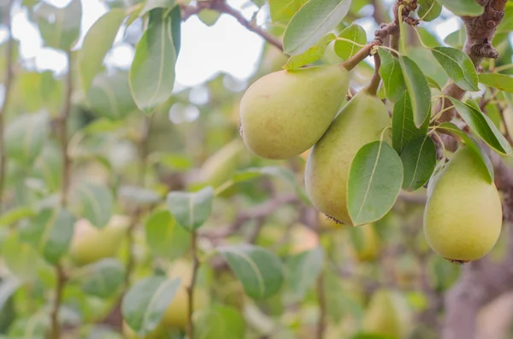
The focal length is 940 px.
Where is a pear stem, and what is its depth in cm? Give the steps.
Pixel: (374, 77)
Opposite edges: (371, 95), (379, 55)
Size in pixels = √((379 - 371)² + (95 - 55)²) = 41 px
Physical size ≈ 2.8 cm
Distance from the camera = focal length · physical size / size in pixels = 940 · 2.8 / 41 = 64.2 cm
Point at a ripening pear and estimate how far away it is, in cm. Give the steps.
Pixel: (342, 154)
Opposite edges: (318, 208), (369, 94)
Size in pixels = √((369 - 318)² + (208 - 94)²) = 125 px
Physical size ≈ 8.2 cm
Distance from the camera = focal length · physical size / size in pixels = 940 · 8.2 / 125 = 61.7 cm
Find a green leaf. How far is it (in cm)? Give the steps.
Pixel: (154, 63)
Opposite edges: (146, 113), (162, 9)
Size in pixels = √((162 - 146)² + (113 - 9)²) = 105 px
Physical size ≈ 7.7 cm
Distance from the camera = focal length · physical size / size in pixels = 940 · 7.7 / 105 = 68.9 cm
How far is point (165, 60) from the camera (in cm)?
69.3
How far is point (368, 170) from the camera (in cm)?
58.2
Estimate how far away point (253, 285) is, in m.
0.885
